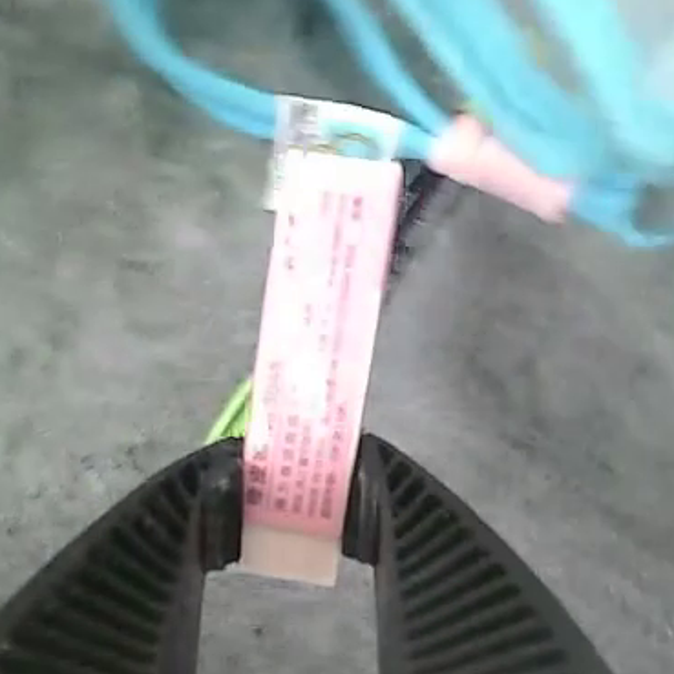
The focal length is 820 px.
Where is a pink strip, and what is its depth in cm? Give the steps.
Pixel: (338, 201)
Endpoints: (284, 529), (346, 158)
Size in the image = sqrt((346 - 284)**2 + (529 - 158)**2) = 376 px
True size ~ 5.4 cm
Depth = focal length * true size / size in the image = 820 * 5.4 / 376 = 11.8 cm
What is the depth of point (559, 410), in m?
0.223
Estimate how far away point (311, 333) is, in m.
0.116
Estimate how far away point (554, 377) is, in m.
0.222
